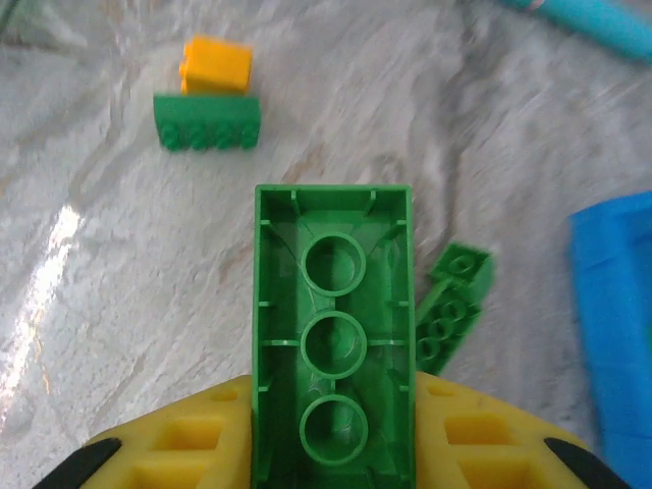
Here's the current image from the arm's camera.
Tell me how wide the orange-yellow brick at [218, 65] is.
roughly 1.7in
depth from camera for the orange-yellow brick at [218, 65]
Its depth is about 10.0in.
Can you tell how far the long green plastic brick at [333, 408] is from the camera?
Maybe 3.1in.
